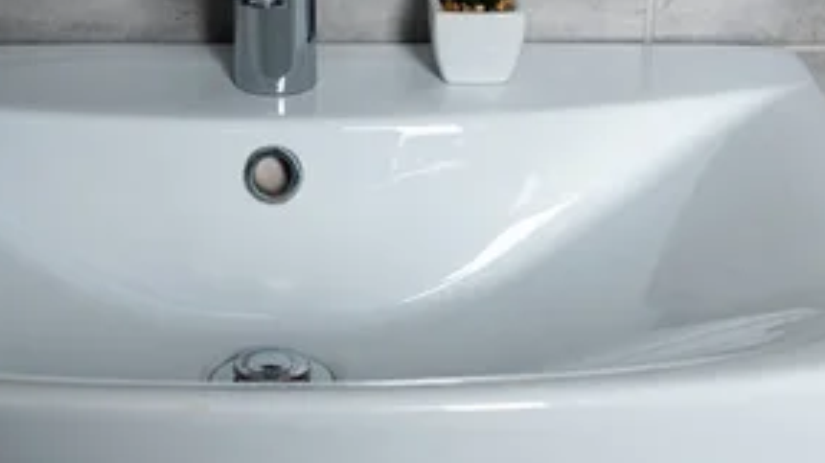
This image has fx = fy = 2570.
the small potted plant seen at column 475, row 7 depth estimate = 4.8 ft
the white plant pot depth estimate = 4.8 ft
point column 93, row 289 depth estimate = 4.7 ft
